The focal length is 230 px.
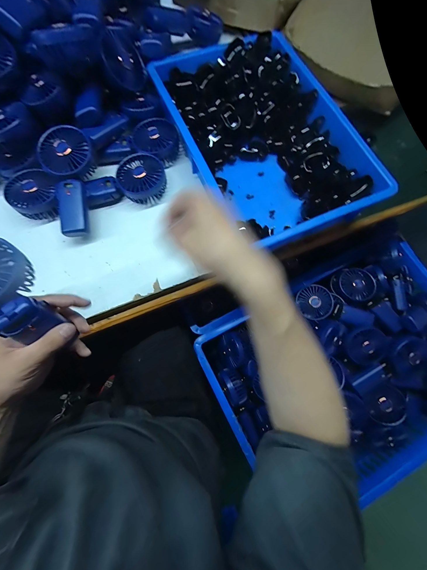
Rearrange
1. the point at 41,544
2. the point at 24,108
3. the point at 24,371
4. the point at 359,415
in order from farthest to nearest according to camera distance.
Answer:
the point at 359,415
the point at 24,108
the point at 24,371
the point at 41,544

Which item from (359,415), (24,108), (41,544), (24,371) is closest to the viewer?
(41,544)

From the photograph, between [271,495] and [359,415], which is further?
[359,415]

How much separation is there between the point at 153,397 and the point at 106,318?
0.181 metres

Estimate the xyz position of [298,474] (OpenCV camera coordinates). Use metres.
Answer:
(0.074, 0.166, 0.200)

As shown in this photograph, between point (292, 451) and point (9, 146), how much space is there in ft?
1.978

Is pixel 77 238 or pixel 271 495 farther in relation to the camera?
pixel 77 238

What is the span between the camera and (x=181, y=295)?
0.423 metres

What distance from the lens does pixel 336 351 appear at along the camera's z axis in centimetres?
55.5

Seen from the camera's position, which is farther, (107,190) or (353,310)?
(353,310)

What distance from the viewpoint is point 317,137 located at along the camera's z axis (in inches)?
18.04

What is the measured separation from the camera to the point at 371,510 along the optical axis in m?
0.621

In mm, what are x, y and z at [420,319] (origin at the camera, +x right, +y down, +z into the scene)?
(497, 84, 557)

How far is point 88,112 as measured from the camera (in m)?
0.410

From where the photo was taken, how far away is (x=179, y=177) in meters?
0.452

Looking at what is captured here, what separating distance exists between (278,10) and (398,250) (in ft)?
2.074

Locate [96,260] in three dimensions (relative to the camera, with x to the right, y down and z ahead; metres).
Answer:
(-0.208, -0.044, 0.415)

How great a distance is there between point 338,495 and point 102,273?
42.1 centimetres

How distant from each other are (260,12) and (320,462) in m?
0.867

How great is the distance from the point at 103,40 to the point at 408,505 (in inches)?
48.06

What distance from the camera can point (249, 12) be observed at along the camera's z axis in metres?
0.558

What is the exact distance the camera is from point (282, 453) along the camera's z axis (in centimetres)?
22.7

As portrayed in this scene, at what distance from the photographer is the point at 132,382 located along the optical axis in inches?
18.56
